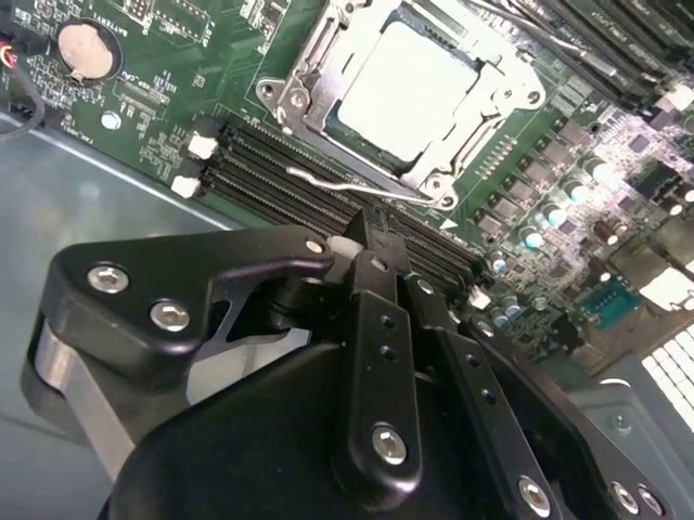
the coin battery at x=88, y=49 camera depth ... 16.2 centimetres
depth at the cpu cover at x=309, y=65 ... 16.5 centimetres
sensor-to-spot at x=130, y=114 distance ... 18.2 centimetres
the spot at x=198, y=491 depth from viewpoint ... 5.2 centimetres
